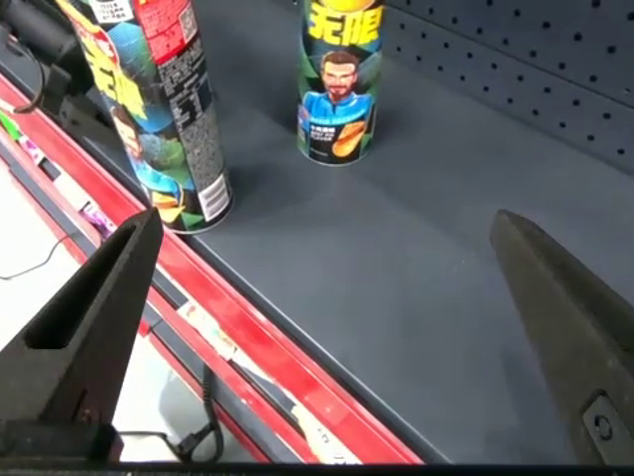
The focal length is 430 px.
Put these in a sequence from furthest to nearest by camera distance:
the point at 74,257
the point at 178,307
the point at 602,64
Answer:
the point at 74,257 → the point at 178,307 → the point at 602,64

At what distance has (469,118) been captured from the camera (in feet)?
1.337

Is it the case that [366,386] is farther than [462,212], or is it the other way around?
[462,212]

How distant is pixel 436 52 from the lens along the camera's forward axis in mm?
418

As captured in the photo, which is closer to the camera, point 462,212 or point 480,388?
point 480,388

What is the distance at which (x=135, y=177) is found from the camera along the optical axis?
0.357 m

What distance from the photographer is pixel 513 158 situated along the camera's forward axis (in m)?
0.380

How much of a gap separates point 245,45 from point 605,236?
386 millimetres

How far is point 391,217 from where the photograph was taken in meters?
0.336

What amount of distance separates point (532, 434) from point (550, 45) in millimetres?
287

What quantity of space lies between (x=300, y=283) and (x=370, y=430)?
0.101 m

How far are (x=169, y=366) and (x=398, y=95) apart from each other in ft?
3.241

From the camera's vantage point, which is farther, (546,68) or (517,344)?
(546,68)

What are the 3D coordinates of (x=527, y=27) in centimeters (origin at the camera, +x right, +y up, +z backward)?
(16.7, 16.8, -35.4)

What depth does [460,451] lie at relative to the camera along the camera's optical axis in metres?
0.241

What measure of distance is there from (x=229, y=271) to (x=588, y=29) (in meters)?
0.315

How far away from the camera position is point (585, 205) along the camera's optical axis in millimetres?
352

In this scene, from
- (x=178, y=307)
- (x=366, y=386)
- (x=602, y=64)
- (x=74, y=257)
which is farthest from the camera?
(x=74, y=257)

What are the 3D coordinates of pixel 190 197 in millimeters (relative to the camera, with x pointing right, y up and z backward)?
(-83, 27, -283)

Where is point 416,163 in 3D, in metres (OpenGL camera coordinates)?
(0.083, 0.063, -0.370)

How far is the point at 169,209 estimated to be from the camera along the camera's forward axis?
0.290m

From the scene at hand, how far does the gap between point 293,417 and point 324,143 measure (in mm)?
452

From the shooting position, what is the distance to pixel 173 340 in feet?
3.668
